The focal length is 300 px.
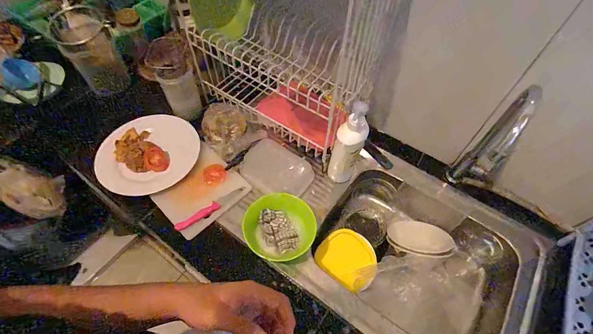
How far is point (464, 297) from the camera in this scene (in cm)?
71.6

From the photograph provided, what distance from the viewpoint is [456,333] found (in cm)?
69.4

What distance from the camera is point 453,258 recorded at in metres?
0.728

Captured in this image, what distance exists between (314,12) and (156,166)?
53.7cm

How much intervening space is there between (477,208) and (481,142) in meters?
0.172

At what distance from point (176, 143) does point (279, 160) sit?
1.210ft

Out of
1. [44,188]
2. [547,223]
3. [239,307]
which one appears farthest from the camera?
[44,188]

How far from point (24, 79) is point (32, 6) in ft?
0.730

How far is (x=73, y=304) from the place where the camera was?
0.369 m

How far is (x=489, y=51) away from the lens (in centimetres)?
69.3

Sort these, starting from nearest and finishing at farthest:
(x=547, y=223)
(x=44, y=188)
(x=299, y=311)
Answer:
(x=299, y=311)
(x=547, y=223)
(x=44, y=188)

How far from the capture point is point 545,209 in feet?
2.255

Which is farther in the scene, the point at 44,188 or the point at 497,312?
the point at 44,188

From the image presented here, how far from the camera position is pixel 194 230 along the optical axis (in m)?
0.700

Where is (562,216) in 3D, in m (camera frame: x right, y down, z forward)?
(0.594, 0.109, 0.668)

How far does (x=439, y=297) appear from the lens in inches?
28.56

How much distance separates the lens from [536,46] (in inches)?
25.56

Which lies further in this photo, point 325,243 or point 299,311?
point 325,243

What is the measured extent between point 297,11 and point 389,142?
388mm

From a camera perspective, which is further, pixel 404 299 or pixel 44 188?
pixel 44 188

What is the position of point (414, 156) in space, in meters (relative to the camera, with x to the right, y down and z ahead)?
(0.309, -0.026, 0.784)

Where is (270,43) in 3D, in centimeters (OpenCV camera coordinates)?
(-6.8, -32.0, 77.3)

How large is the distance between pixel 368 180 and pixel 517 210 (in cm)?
35.5
